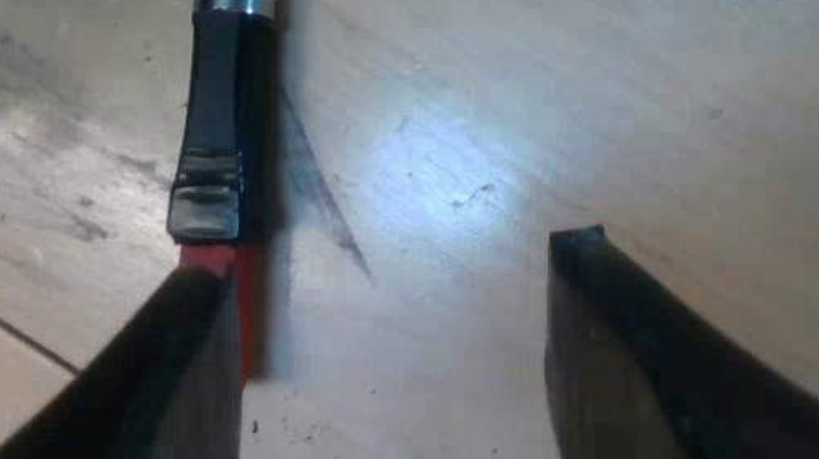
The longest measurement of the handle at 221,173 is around 7.0 cm.
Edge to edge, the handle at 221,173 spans 2.5 cm.
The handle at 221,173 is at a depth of 30.3 cm.
